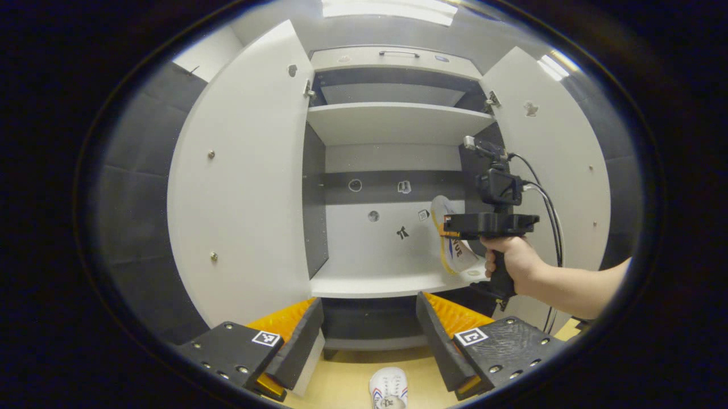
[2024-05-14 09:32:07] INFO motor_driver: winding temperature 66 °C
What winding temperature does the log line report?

The log line reports a winding temperature of 66 °C.

what depth is the spot at pixel <340, 309> at
Don't use digits.

fifty-two centimetres

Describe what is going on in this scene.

A cabinet stands open with its shelves visible, and a person's hand reaches in from the right holding a black handheld device with cables. A shoe is held by that device near the lower shelf, and another shoe is on the floor below. Two gripper jaws show at the bottom of the view.

In this picture, how far from the camera is the white shoe cabinet at <392, 122>? Don't use digits.

forty-three centimetres

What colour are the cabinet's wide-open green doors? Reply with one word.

White

What's the depth of the spot at pixel <313, 199> in this frame? Don't use digits.

forty-five centimetres

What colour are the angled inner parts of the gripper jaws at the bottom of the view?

Orange and black

